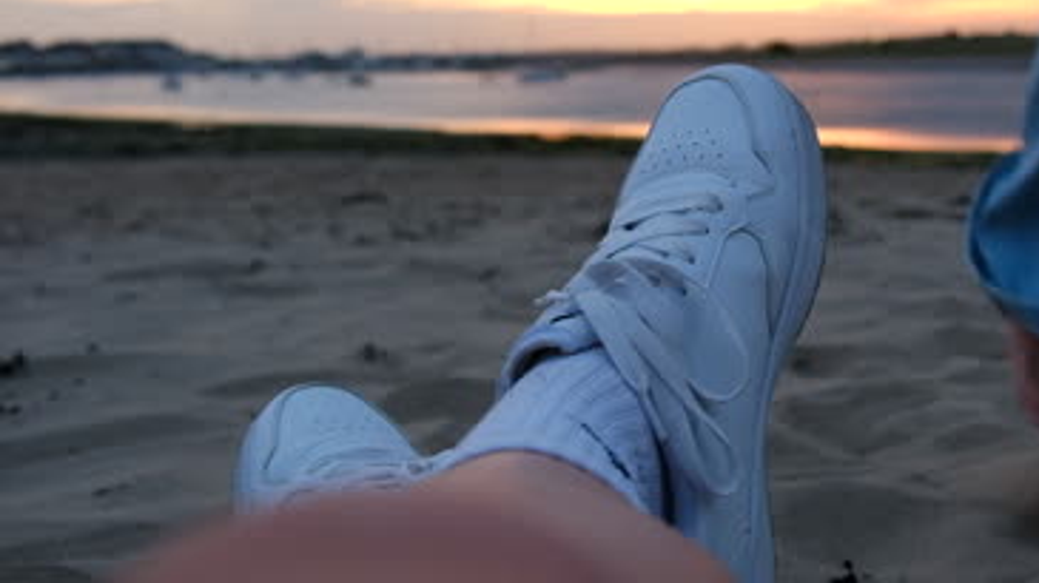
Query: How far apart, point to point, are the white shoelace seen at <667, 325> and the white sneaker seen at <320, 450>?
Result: 20.0 cm
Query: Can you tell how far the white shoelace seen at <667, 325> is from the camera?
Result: 106.9 cm
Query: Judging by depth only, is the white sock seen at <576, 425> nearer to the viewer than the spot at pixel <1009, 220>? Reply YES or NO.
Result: YES
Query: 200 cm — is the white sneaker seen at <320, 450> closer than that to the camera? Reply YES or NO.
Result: YES
